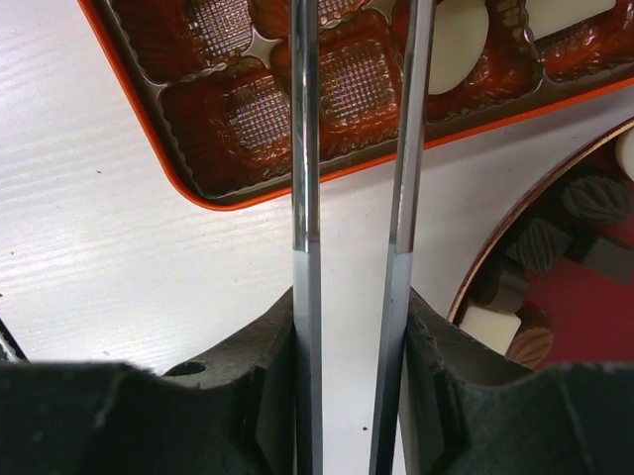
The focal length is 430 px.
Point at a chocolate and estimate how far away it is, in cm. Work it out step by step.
Pixel: (597, 251)
Edges: (596, 270), (611, 237)
Size in the image = √((611 − 596)² + (270 − 237)²) = 36 px
True size ≈ 1.6 cm
Distance from the camera = focal length × true size / size in the image = 430 × 1.6 / 36 = 19.1 cm
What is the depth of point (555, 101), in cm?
13.9
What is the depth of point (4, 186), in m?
0.22
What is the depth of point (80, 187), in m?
0.22
